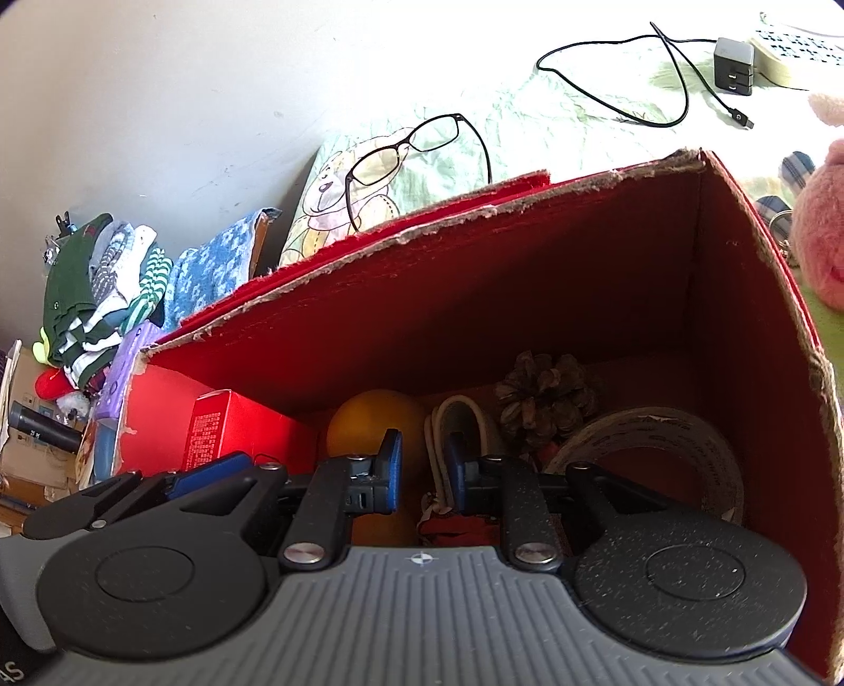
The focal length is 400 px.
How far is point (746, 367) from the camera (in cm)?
9.5
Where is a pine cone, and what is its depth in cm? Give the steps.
Location: (544, 396)
Opposite edges: (500, 412), (590, 381)
Size in pixels = sqrt((590 - 500)^2 + (412 - 381)^2) = 95 px
Physical size: about 4.5 cm
Distance from the camera = focal length * physical size / size in pixels = 400 * 4.5 / 95 = 18.9 cm
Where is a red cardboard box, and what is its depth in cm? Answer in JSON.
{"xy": [528, 275], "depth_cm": 14.1}
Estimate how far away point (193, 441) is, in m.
0.212
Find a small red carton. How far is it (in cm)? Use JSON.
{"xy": [211, 433], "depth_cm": 20.5}
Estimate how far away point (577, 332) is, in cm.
17.5
